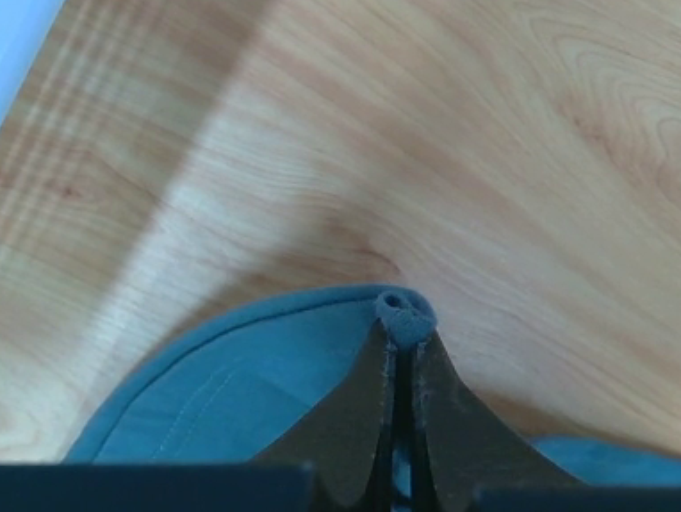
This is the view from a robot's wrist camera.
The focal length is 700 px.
Report the depth value at the spot at pixel <27, 179>. Use millimetres. A rough figure will do. Number only. 202
What depth does the camera see the spot at pixel <34, 277> at in millimetres? A rough figure will do. Number only. 208
What's the depth to the spot at pixel <391, 202> in millimetres? A rough figure will do. Number only. 206
Does the spot at pixel <102, 36> sit beyond the 500 mm mark from the camera? No.
Let me know the depth of the spot at pixel <478, 75>. Use millimetres. A rough figure will do. Number only. 199
